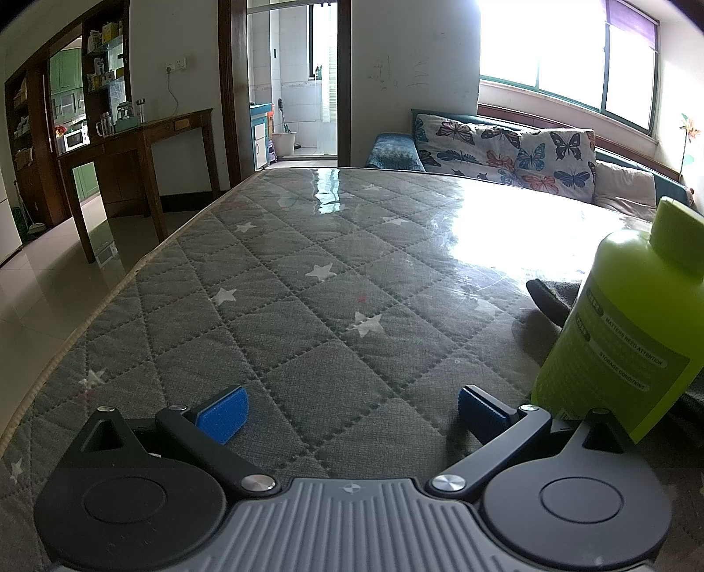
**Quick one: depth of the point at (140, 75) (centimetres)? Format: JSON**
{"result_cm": 149.0}

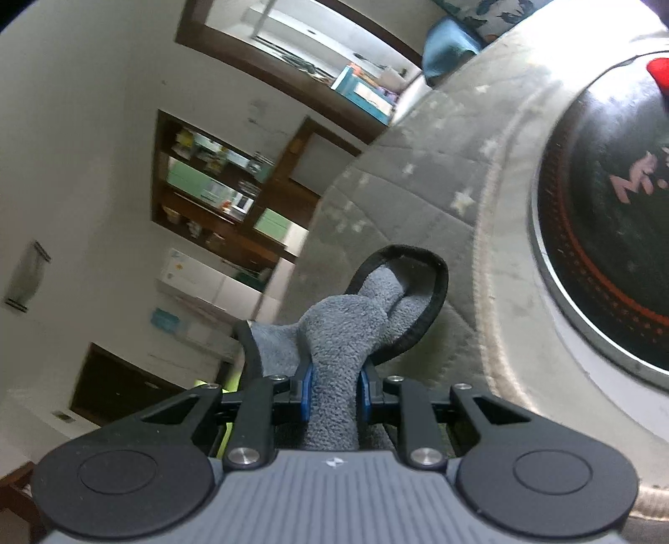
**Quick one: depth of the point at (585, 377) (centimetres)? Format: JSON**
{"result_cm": 9.1}

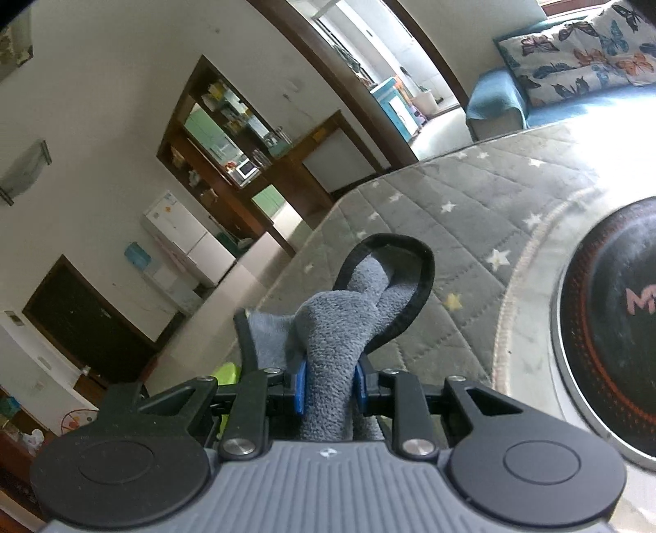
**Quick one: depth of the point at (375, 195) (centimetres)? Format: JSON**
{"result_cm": 53.8}

